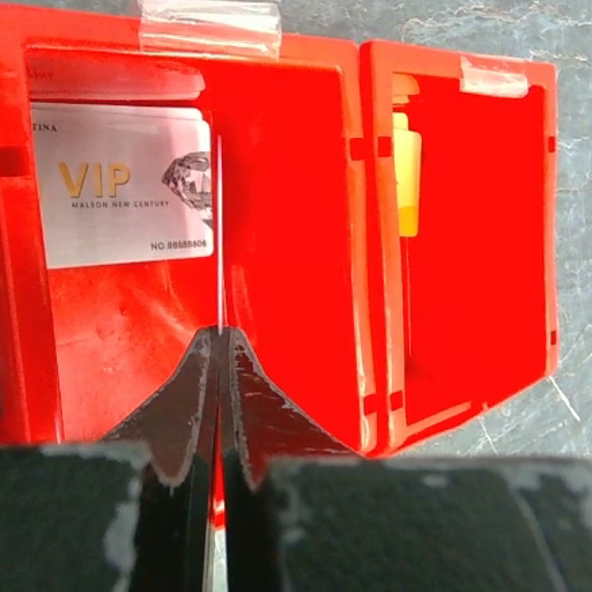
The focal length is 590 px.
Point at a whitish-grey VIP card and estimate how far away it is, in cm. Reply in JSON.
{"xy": [120, 153], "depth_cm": 21.4}
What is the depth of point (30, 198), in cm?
13.7
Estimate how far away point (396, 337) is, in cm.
20.6
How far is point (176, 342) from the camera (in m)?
0.245
